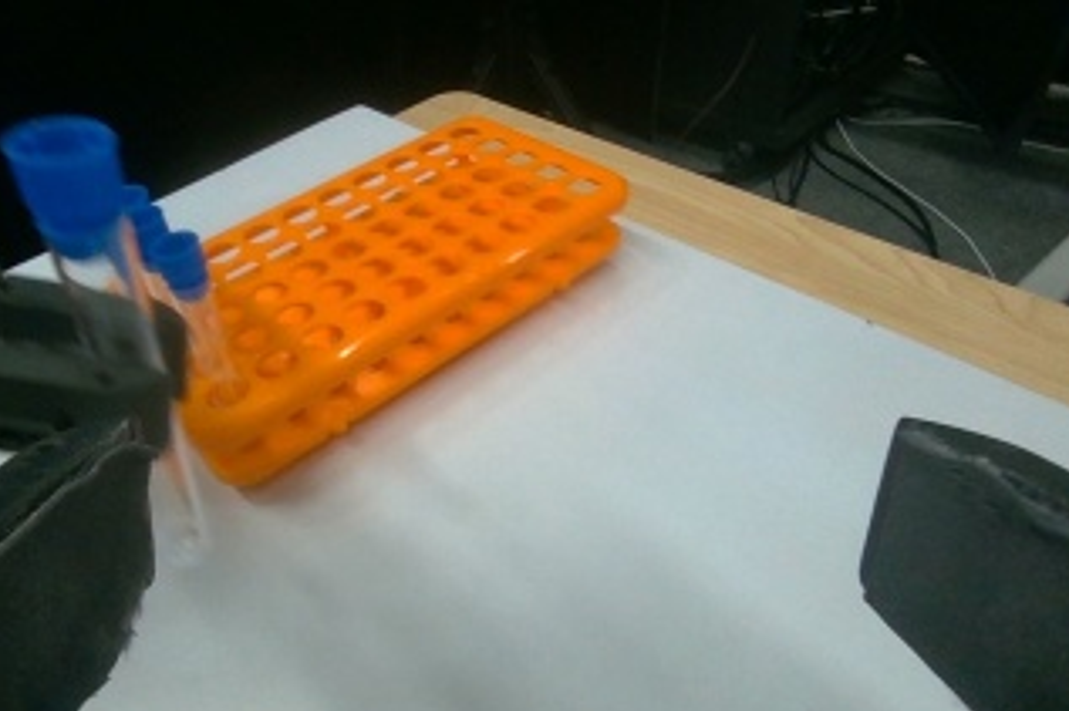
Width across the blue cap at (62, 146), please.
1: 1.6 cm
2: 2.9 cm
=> 1
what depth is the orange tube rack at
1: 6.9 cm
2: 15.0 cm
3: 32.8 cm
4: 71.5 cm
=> 3
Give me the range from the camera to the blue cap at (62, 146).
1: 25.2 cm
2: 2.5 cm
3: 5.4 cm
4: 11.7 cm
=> 4
